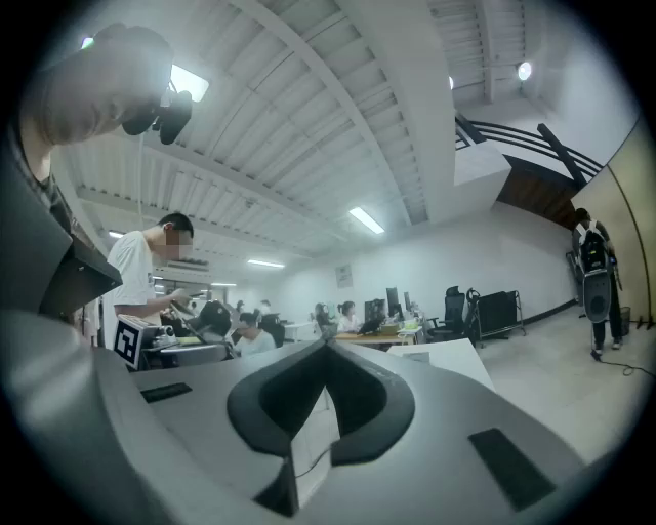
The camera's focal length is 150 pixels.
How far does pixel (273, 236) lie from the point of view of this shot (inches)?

The depth is 167.3 inches.

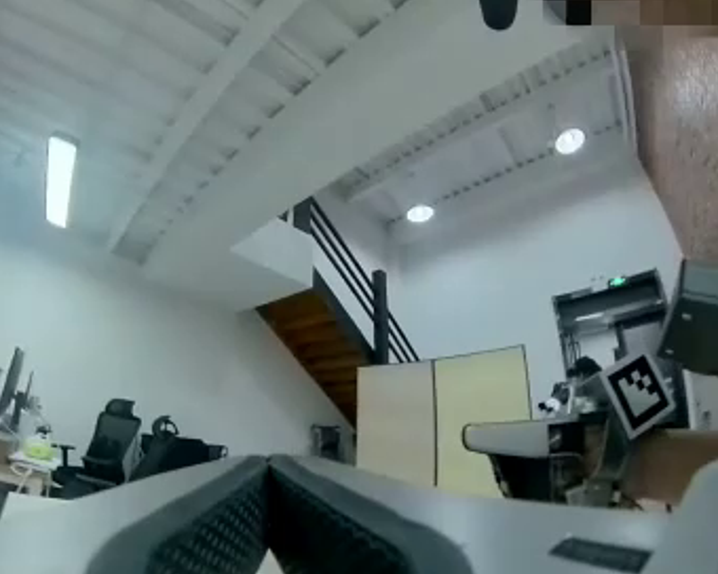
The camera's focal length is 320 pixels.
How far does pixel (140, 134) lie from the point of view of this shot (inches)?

The depth is 82.1 inches.

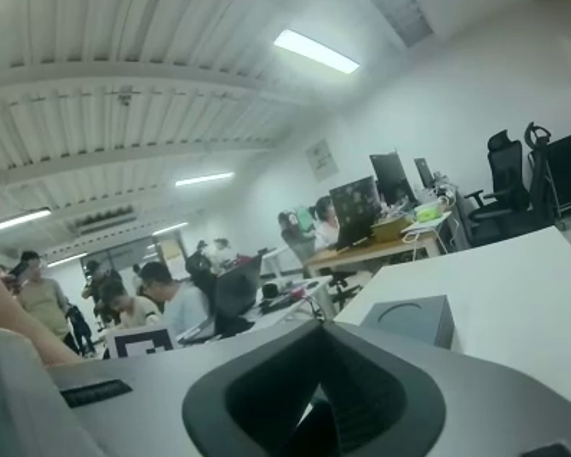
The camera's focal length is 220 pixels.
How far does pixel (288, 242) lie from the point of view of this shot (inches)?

The depth is 107.0 inches.

